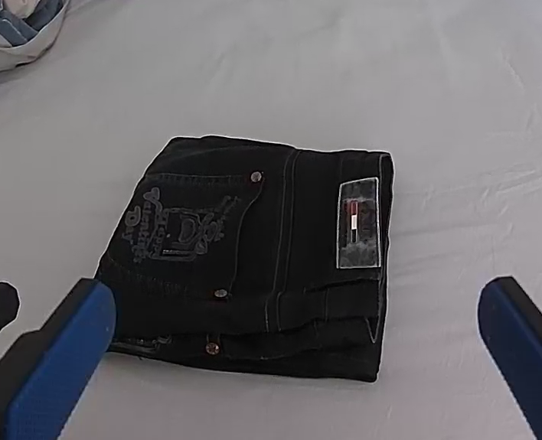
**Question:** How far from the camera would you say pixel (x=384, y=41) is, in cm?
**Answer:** 63.8 centimetres.

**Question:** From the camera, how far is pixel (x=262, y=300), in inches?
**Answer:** 14.6 inches.

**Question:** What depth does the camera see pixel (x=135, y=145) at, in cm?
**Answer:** 56.8 centimetres.

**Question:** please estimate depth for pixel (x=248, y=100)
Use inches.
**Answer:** 23.1 inches.

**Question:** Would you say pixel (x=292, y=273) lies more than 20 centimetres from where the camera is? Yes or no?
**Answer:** Yes.

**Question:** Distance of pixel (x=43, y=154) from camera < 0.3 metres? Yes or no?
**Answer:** No.

